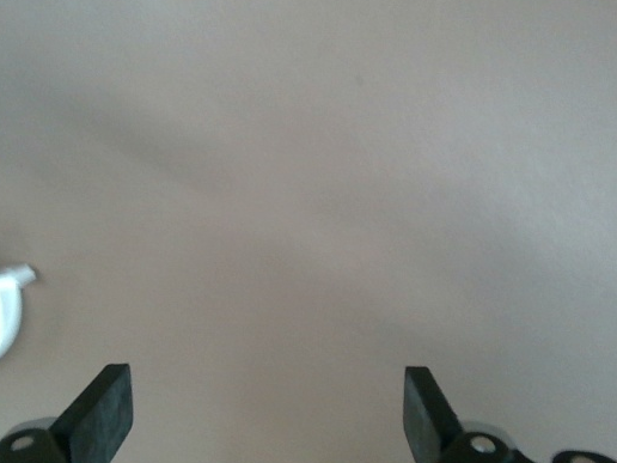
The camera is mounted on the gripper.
* **depth reading for the white curved clip (cm):** 37.2
* **the surface at [544, 132] camera distance (cm):** 35.0
* **camera range to the surface at [572, 219] (cm):** 37.0
